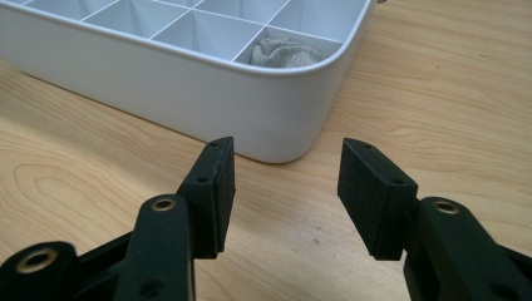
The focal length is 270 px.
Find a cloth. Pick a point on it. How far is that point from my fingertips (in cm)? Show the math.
Where the fingertips would meet: pixel (287, 166), depth ≈ 11.2 cm
Cloth: pixel (277, 53), depth ≈ 17.8 cm
Forward = object depth - fingertip depth = 17.8 - 11.2 = 6.6 cm
Right of the fingertips ≈ -0.1 cm
Down from the fingertips ≈ -7.0 cm
Distance = √(forward² + right² + down²) = √(6.6² + (-0.1)² + (-7.0)²) = 9.6 cm
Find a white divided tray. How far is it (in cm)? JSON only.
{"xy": [149, 55], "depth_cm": 13.9}
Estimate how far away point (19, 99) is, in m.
0.226
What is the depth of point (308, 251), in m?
0.147
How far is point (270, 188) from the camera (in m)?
0.171
